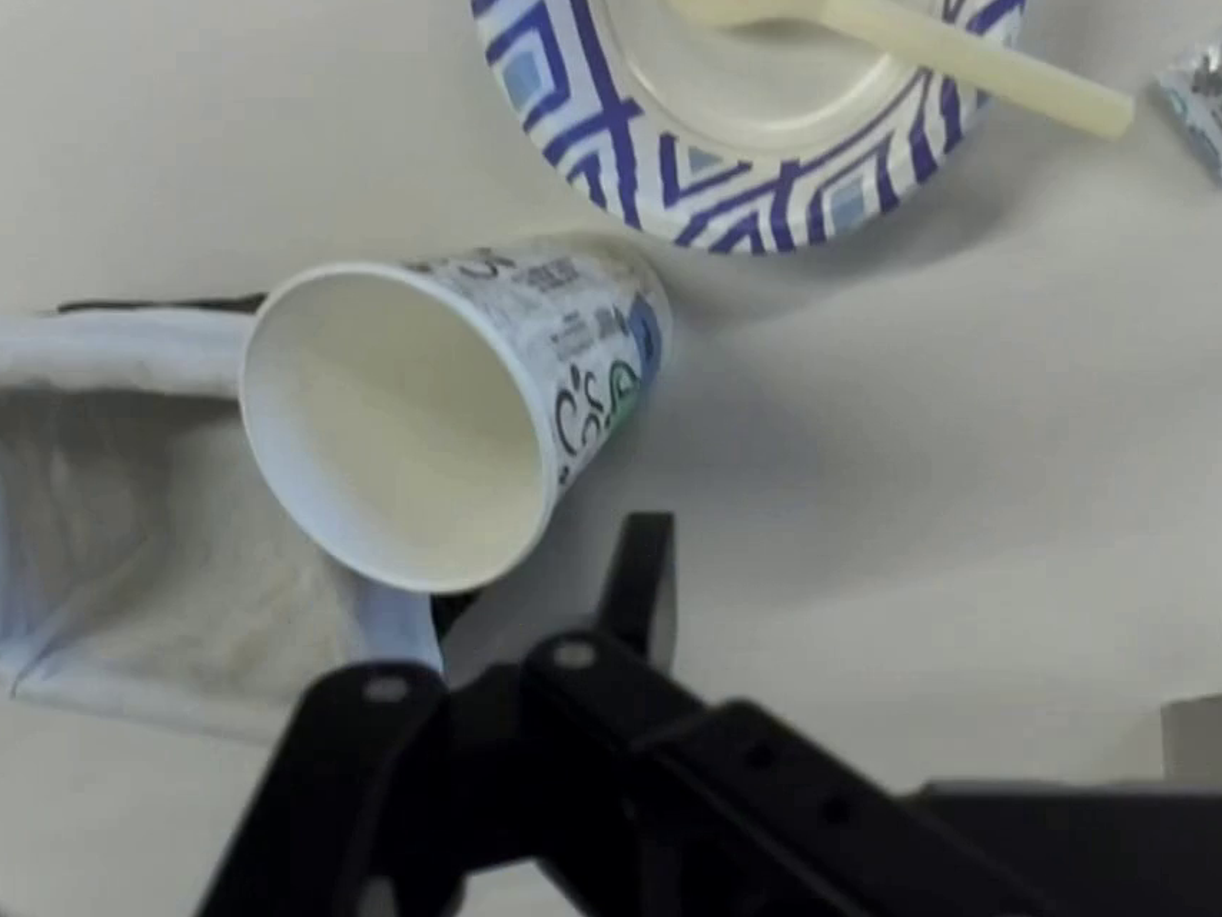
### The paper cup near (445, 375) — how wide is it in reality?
104 millimetres

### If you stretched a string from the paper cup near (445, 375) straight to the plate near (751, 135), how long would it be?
112 millimetres

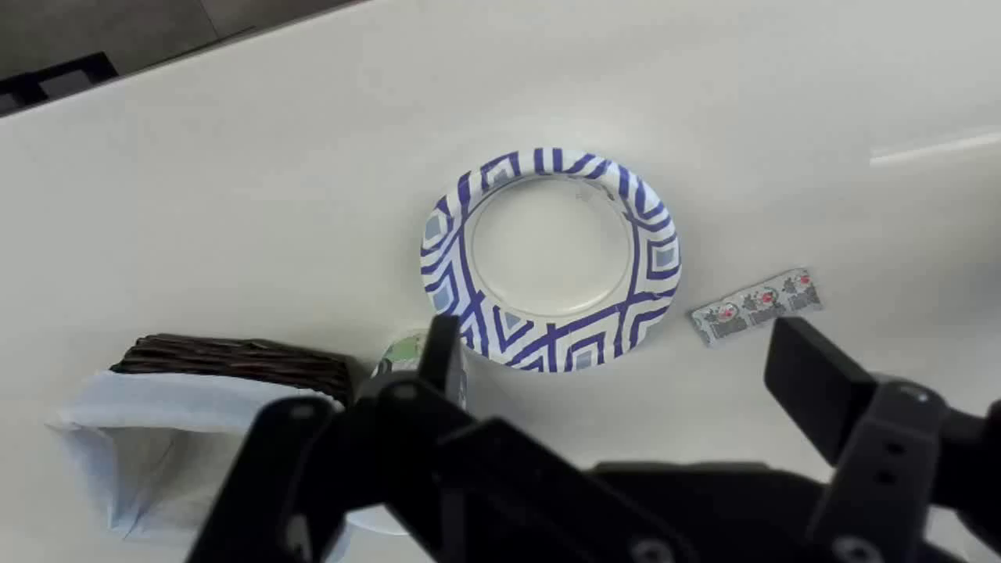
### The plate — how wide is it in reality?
147 millimetres

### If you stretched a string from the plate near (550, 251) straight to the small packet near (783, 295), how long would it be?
149 millimetres

